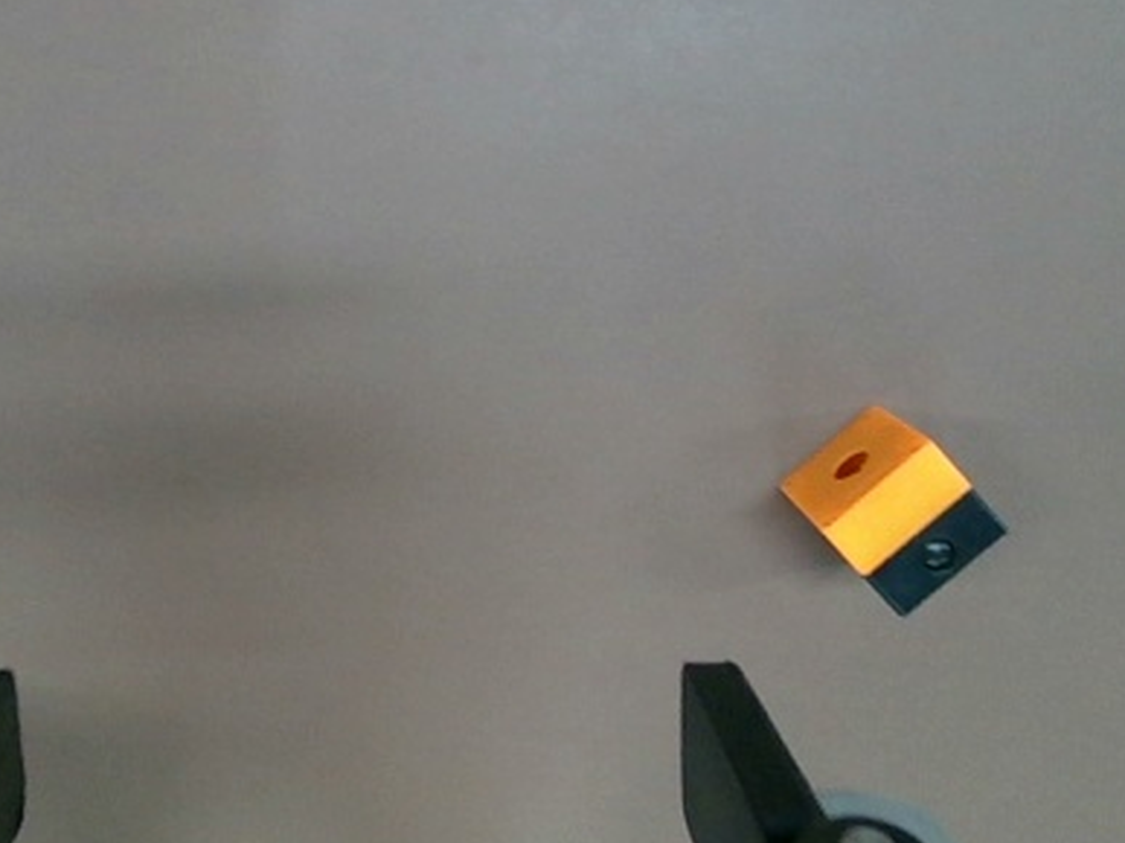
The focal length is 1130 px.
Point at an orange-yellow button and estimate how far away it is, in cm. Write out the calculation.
Pixel: (879, 483)
Opposite edges: (824, 530), (929, 439)
Size in pixels = √((929 - 824)² + (530 - 439)²) = 139 px
Real size ≈ 6.9 cm
Depth = focal length × real size / size in pixels = 1130 × 6.9 / 139 = 56.1 cm
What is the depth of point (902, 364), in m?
0.625
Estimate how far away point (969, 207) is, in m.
0.613
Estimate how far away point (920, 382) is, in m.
0.627
